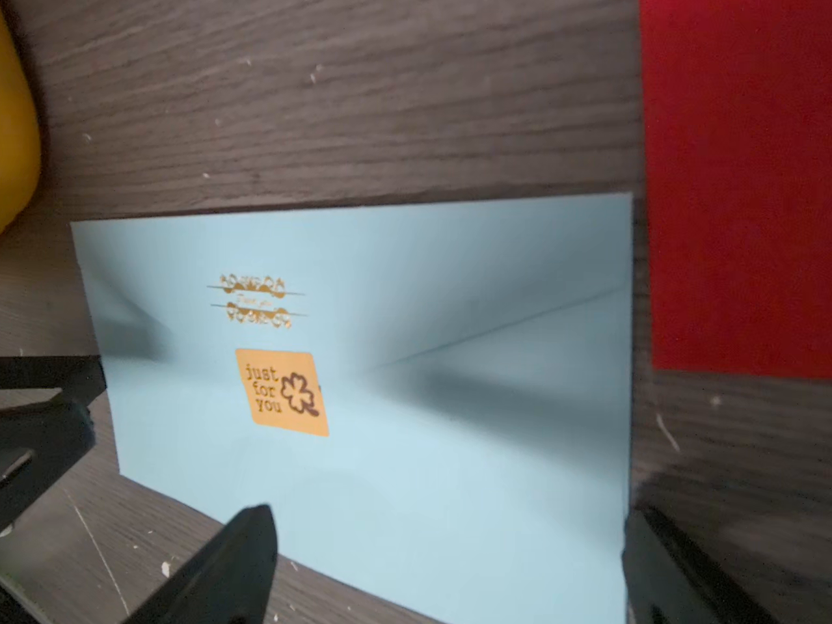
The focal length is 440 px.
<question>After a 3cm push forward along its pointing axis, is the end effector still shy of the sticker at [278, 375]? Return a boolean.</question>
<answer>true</answer>
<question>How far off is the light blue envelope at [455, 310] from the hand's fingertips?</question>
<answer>Approximately 4.5cm.</answer>
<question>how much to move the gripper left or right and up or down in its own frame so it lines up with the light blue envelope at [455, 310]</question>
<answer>The gripper should go 0.2cm left and 3.5cm up.</answer>
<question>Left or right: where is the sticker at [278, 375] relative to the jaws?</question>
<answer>The answer is left.</answer>
